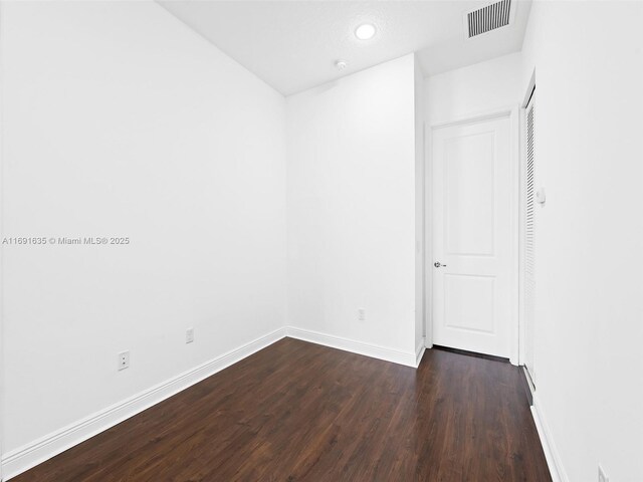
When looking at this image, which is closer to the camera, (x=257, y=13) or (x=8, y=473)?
(x=8, y=473)

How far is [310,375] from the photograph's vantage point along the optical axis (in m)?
2.50

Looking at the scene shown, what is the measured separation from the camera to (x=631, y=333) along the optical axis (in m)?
0.77

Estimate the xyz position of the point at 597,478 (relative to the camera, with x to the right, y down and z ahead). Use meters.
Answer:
(0.91, 0.79, 0.96)

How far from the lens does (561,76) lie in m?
1.38

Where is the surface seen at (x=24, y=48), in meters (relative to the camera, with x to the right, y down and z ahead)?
(-1.53, -0.99, 1.50)

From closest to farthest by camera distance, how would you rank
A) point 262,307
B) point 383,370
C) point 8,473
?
point 8,473 → point 383,370 → point 262,307

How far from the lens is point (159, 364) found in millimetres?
2133

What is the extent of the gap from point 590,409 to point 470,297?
1.92 meters

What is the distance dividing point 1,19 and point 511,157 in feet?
11.6

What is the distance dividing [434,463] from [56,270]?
2304 mm

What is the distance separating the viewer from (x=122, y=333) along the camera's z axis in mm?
1904

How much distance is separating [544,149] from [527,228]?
0.96m

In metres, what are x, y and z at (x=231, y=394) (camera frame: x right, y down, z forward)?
(-0.69, 1.17, 2.22)

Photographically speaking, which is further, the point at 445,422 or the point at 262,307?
the point at 262,307

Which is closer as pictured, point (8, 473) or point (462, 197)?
point (8, 473)

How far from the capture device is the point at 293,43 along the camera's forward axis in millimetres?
2512

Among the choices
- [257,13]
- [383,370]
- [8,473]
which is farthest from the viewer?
[383,370]

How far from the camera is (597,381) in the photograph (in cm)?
97

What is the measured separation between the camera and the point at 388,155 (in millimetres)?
2768

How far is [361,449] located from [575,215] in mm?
1589

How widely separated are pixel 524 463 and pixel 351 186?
2.40 metres

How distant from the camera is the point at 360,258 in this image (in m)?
2.97
